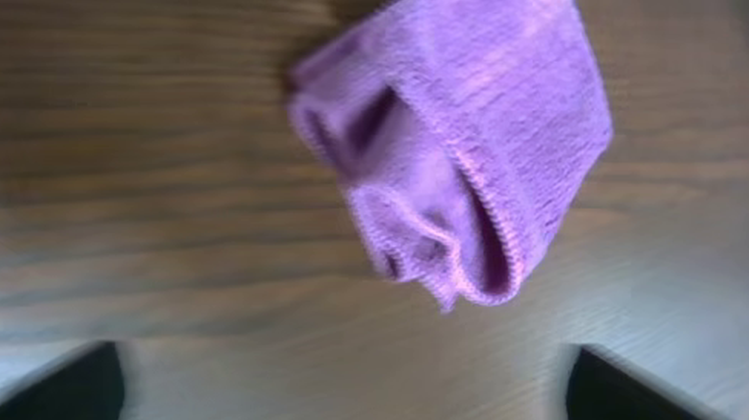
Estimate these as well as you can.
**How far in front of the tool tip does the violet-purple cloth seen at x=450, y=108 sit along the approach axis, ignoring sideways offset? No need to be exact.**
11 cm

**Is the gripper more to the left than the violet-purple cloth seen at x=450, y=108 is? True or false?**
True

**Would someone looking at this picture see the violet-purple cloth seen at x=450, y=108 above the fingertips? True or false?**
True

